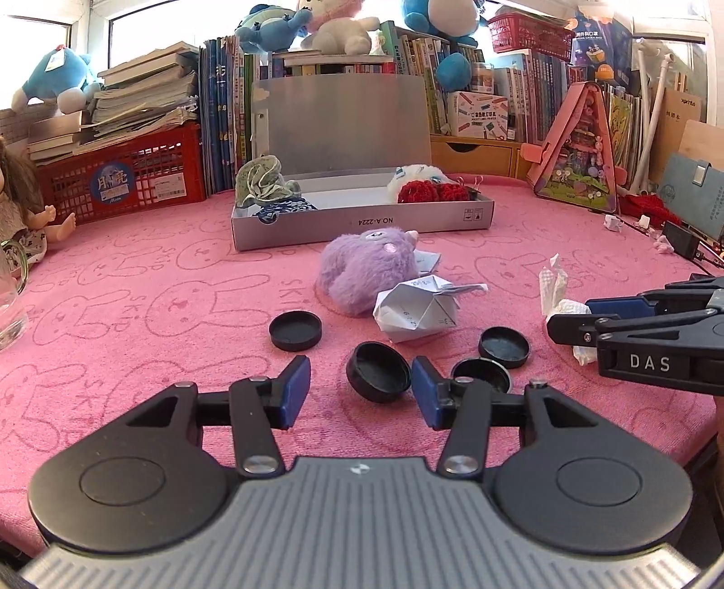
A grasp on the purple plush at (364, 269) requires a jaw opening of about 75 millimeters.
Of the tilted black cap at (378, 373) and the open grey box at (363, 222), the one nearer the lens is the tilted black cap.
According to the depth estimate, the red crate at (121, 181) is 494 millimeters from the camera.
